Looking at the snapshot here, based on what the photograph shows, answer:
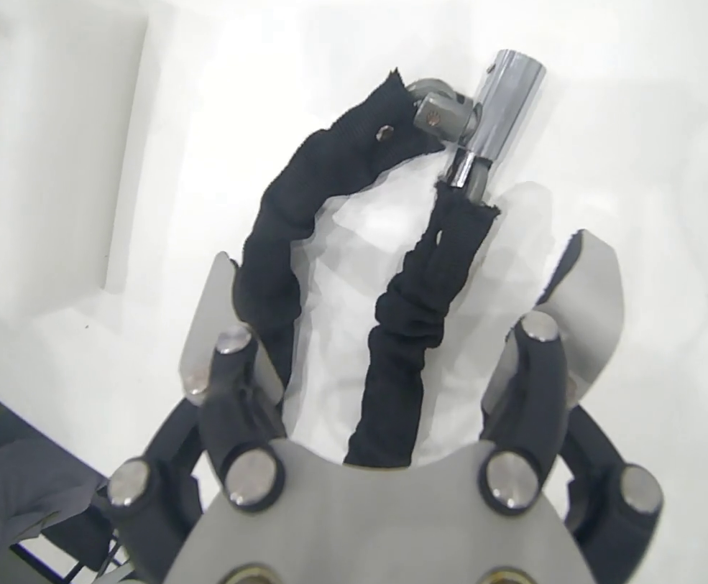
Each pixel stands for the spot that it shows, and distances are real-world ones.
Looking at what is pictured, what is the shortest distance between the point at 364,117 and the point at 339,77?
0.033 metres

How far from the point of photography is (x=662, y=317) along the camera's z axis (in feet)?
0.409

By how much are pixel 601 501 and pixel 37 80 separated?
0.232 metres

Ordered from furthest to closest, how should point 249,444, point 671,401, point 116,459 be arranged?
1. point 116,459
2. point 671,401
3. point 249,444

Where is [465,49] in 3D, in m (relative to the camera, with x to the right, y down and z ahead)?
(0.041, -0.089, 0.112)

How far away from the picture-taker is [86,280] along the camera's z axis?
0.201m

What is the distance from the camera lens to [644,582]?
17.2cm

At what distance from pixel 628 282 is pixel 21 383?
16.22 inches

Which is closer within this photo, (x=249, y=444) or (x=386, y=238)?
(x=249, y=444)

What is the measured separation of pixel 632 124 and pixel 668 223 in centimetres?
3.9

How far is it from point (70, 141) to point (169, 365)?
0.433 feet

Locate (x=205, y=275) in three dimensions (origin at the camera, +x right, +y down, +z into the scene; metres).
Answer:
(-0.078, -0.009, 0.188)

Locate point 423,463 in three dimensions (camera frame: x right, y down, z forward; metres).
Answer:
(0.036, 0.089, 0.187)

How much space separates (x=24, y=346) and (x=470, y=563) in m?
0.338

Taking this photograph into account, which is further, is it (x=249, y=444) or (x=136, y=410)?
(x=136, y=410)

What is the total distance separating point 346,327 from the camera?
17.2cm

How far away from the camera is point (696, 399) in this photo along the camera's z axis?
0.132m

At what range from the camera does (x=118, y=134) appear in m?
0.170

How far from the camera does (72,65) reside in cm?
14.0

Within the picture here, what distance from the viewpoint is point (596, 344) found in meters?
0.076

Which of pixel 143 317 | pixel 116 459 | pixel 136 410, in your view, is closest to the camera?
pixel 143 317

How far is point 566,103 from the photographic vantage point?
0.109 metres

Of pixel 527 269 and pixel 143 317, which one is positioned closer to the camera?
pixel 527 269
